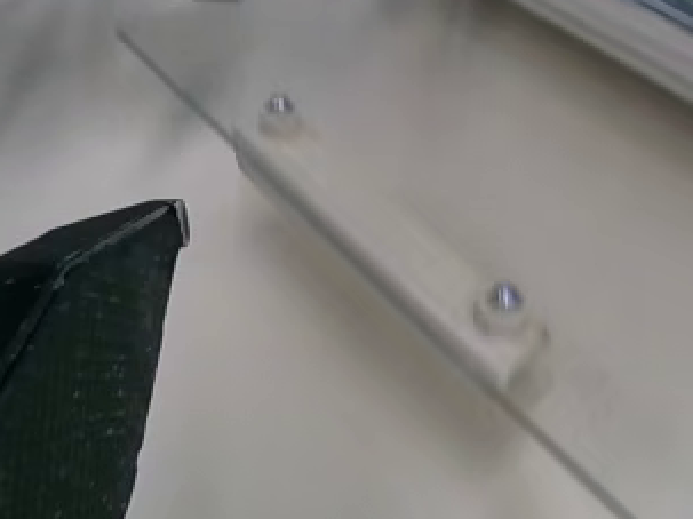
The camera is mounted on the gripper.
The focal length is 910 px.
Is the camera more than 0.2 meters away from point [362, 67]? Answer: yes
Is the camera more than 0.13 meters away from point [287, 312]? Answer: yes
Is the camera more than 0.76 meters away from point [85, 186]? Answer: no
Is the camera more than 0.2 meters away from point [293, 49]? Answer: yes
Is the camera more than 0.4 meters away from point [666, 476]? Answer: no
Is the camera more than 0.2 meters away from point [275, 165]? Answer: yes
